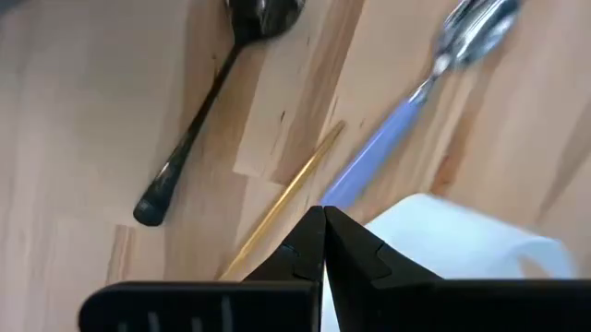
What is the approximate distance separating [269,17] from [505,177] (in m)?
0.194

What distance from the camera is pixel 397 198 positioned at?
201mm

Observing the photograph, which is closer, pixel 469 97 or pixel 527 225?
pixel 469 97

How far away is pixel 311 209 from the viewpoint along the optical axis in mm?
103

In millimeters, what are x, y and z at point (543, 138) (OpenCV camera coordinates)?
(176, -21, 211)

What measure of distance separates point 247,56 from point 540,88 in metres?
0.195

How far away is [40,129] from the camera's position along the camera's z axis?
0.490ft

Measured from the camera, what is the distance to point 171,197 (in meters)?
0.171

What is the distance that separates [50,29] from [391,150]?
0.190m

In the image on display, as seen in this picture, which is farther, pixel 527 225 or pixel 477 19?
pixel 527 225

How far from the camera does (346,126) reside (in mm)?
180

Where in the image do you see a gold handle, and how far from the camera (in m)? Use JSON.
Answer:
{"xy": [287, 195], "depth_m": 0.185}

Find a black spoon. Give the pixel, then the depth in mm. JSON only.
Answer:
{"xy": [208, 104], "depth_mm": 162}

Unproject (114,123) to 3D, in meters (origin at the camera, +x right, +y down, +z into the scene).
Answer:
(-0.096, -0.024, 0.155)

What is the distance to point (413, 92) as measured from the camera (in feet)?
0.598

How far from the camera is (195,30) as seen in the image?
0.495 feet

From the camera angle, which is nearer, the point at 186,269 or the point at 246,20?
the point at 246,20

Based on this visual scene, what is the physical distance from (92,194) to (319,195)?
5.09 inches

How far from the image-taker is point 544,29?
18.8cm
